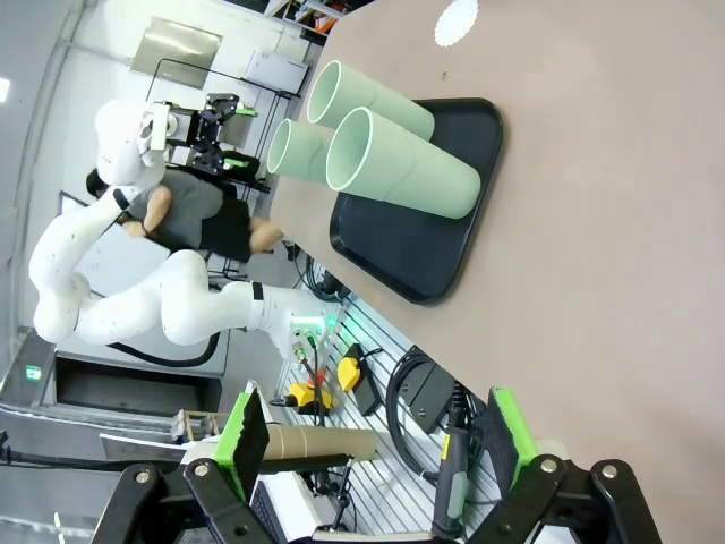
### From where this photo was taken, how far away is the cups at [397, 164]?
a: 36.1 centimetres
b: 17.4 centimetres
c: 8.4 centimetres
a

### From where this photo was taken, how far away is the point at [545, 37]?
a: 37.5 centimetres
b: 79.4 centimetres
a

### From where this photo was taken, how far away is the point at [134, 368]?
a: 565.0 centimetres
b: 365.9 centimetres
b

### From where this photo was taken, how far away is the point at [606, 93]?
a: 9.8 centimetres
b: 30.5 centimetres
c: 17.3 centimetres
b

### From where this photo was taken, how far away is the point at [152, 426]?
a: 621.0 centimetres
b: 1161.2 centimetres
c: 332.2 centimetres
c

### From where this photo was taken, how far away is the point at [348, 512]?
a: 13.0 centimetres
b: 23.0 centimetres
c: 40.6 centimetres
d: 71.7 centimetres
d

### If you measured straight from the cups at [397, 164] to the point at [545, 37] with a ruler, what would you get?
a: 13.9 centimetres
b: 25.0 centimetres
b

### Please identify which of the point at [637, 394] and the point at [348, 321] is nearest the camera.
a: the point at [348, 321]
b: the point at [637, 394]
b

